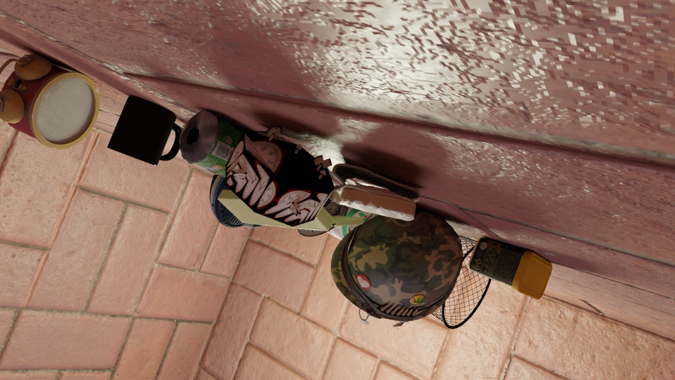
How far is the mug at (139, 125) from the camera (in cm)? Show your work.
Opposite edges: (116, 124), (179, 149)
Physical size parallel to the image plane: about 11.0 cm
Size in the image = sqrt((179 - 116)^2 + (149 - 124)^2) = 68 px
Focal length: about 480 px
Distance = focal length * physical size / size in the image = 480 * 11.0 / 68 = 77.6 cm
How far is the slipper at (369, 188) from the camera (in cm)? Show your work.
Opposite edges: (331, 173), (420, 199)
Physical size parallel to the image plane: about 11.4 cm
Size in the image = sqrt((420 - 331)^2 + (199 - 173)^2) = 93 px
Distance = focal length * physical size / size in the image = 480 * 11.4 / 93 = 58.8 cm
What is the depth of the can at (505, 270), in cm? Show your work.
Opposite edges: (472, 251), (548, 281)
Physical size parallel to the image plane: about 14.9 cm
Size in the image = sqrt((548 - 472)^2 + (281 - 251)^2) = 82 px
Distance = focal length * physical size / size in the image = 480 * 14.9 / 82 = 87.2 cm
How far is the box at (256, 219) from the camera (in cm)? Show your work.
Opposite edges: (219, 195), (362, 223)
Physical size parallel to the image plane: about 21.4 cm
Size in the image = sqrt((362 - 219)^2 + (223 - 195)^2) = 146 px
Distance = focal length * physical size / size in the image = 480 * 21.4 / 146 = 70.4 cm
